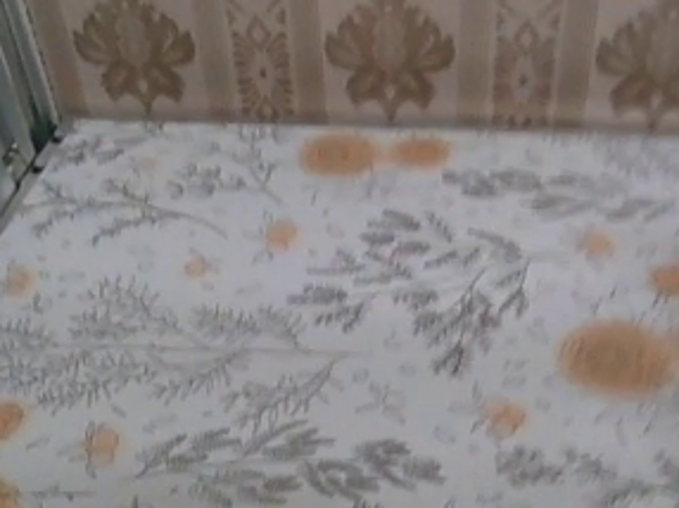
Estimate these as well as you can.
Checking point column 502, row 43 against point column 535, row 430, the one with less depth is point column 535, row 430.
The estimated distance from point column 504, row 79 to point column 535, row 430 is 23.1cm.
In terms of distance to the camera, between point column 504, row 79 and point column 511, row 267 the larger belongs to point column 504, row 79.
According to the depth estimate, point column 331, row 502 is 30.8cm from the camera.
